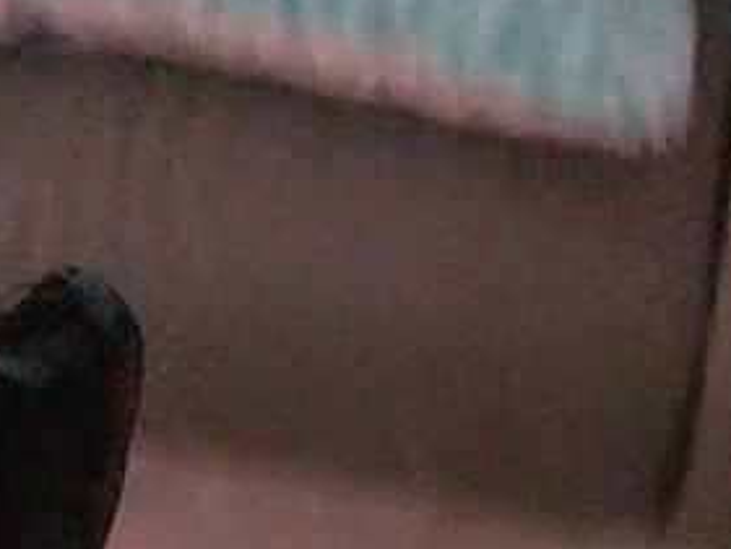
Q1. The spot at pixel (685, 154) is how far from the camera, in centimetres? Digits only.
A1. 32.8

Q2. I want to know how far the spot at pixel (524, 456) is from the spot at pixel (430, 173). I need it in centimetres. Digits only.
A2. 11.7

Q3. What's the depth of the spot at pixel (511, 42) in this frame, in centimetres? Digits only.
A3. 27.4

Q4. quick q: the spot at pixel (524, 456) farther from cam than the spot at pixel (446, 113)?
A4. yes

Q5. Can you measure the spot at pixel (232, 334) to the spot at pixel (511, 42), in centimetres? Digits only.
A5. 15.1

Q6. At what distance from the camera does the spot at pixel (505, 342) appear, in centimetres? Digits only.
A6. 34.4

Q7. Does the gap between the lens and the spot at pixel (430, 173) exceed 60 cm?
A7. no

